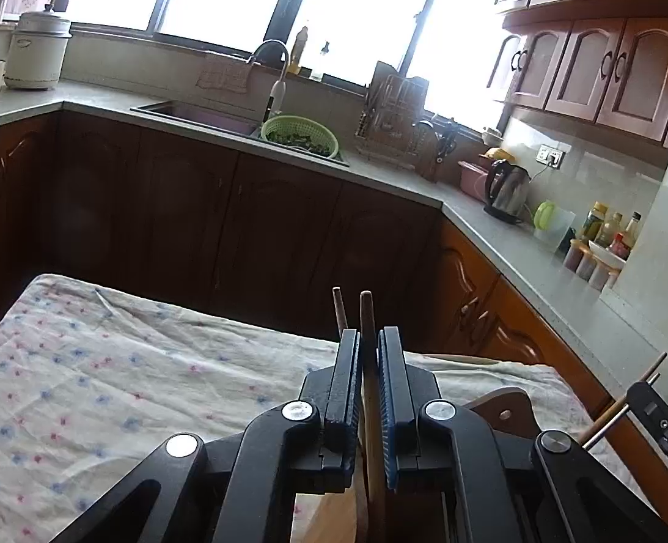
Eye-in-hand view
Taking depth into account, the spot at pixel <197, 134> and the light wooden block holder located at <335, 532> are 116 centimeters apart.
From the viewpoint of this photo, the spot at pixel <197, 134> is 109 centimeters away.
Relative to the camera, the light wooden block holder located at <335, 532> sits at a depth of 16 centimeters.
